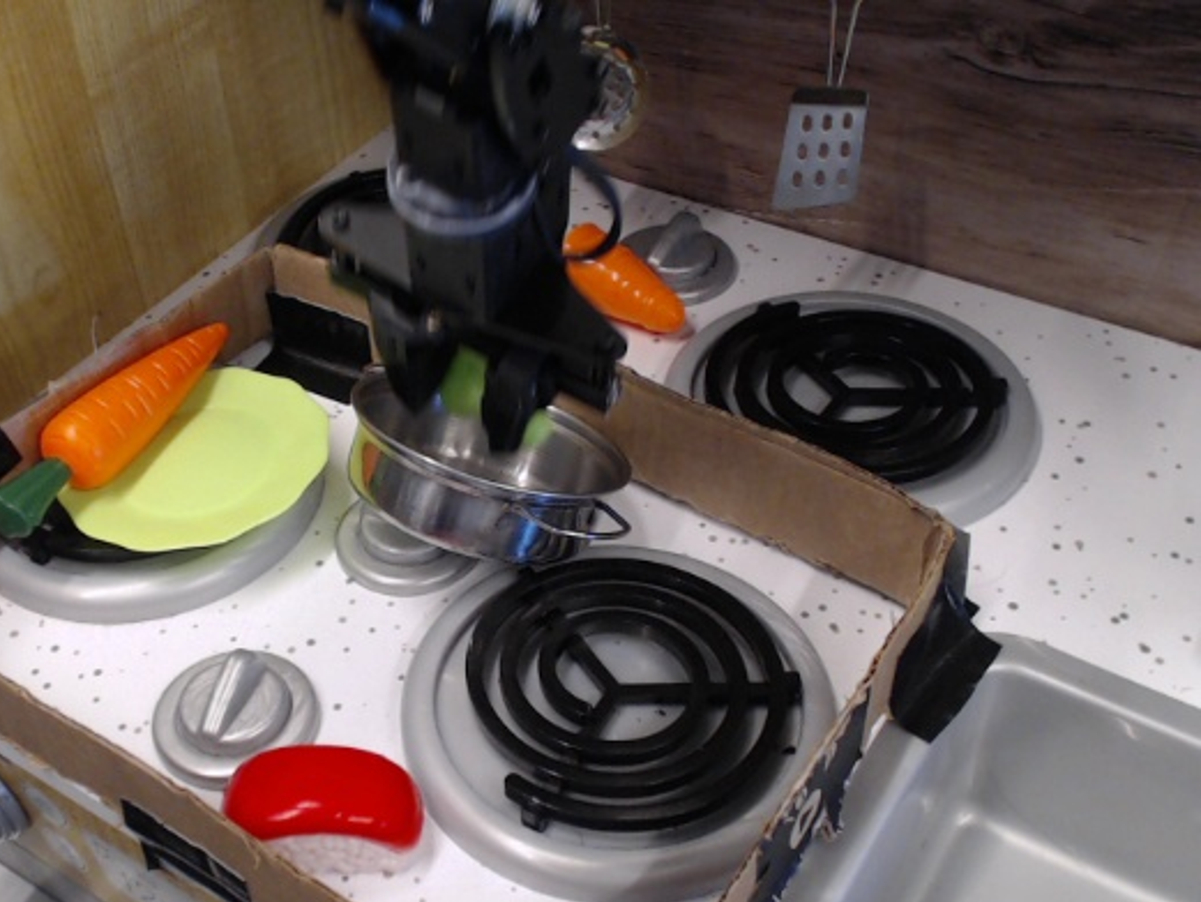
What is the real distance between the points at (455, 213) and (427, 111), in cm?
3.0
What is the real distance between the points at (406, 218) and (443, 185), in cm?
1.3
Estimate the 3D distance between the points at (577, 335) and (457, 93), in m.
0.086
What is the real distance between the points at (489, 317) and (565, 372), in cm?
3.0
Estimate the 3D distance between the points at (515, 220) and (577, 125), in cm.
2.8
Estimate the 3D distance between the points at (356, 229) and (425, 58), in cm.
8.4
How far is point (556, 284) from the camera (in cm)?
40.6
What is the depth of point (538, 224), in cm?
39.6
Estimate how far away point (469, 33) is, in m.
0.294
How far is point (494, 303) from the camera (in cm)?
39.4
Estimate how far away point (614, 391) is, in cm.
41.2
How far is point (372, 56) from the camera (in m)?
0.341
